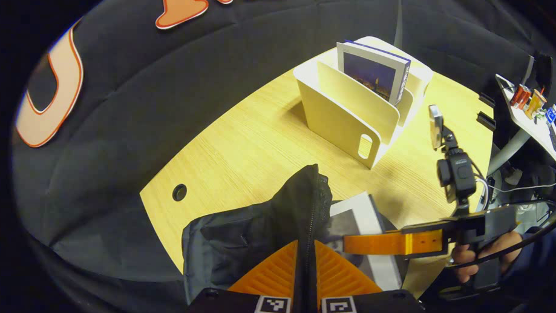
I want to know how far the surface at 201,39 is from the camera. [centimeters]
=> ~38.0cm
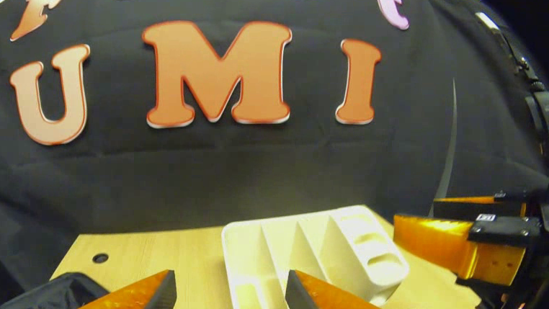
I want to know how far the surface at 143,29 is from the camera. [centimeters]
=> ~45.6cm
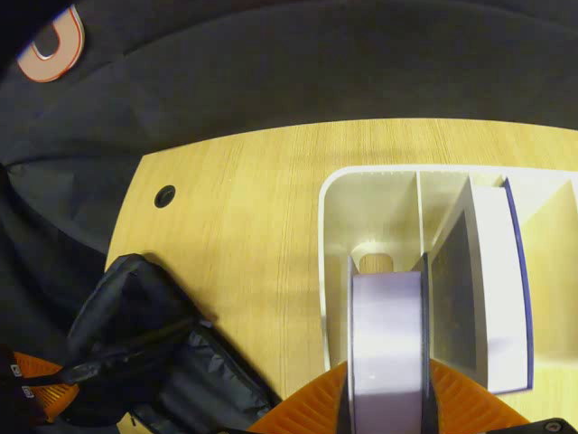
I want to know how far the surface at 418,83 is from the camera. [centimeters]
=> ~35.3cm
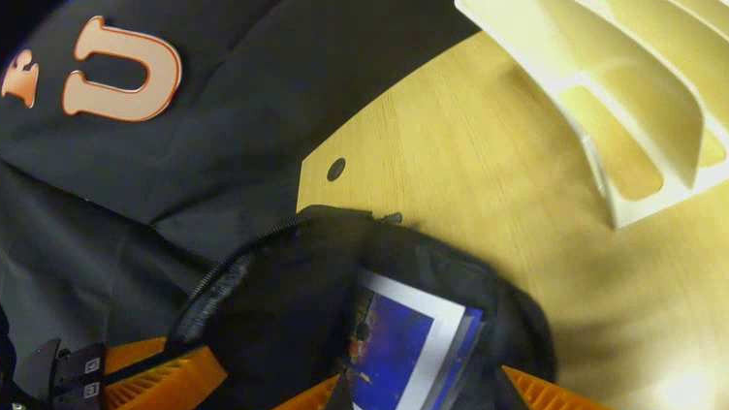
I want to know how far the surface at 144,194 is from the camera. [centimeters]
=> ~66.8cm
